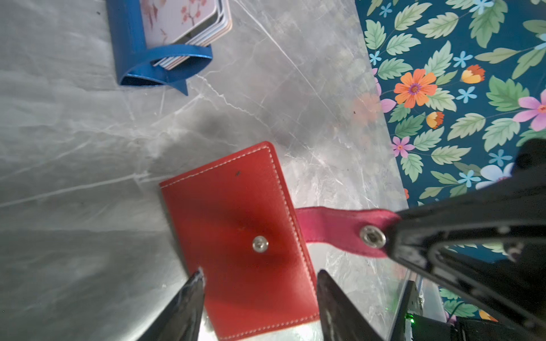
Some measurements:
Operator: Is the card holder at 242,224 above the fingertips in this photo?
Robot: Yes
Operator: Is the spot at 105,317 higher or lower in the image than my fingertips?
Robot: Lower
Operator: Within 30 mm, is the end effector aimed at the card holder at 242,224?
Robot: Yes
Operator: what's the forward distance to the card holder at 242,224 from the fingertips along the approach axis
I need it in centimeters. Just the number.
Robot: 2.1
